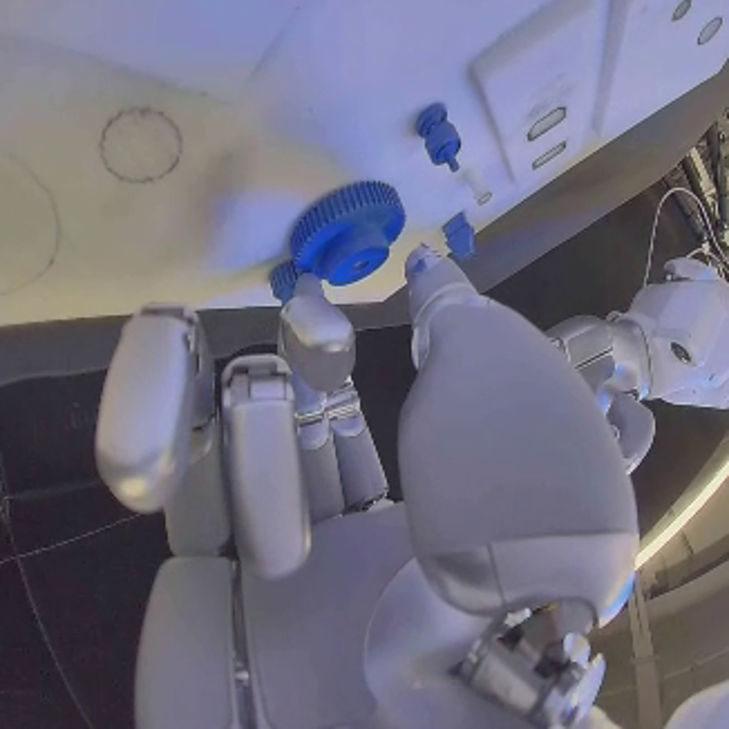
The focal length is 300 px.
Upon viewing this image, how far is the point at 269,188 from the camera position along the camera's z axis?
0.11 m

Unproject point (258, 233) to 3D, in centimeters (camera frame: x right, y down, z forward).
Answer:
(-4.9, -4.7, 12.8)

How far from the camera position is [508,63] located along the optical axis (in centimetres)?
7.7

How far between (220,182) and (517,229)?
0.31m

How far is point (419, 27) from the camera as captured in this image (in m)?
0.07

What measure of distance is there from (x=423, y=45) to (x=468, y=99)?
3.7 centimetres

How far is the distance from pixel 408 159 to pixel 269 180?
0.06 metres

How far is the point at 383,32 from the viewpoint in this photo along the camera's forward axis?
0.210ft

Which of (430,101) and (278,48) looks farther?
(430,101)

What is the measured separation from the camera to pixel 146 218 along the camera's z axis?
86 mm

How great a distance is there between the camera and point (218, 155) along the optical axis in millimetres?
80

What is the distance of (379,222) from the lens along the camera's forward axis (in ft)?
0.46

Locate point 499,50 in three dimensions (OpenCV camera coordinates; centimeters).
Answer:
(4.6, -8.9, 7.5)

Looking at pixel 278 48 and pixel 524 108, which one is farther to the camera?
pixel 524 108

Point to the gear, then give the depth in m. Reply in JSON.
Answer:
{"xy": [343, 235], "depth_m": 0.135}

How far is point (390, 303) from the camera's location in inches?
13.67

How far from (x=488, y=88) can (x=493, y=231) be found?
19.6cm

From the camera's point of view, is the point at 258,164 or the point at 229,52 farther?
the point at 258,164
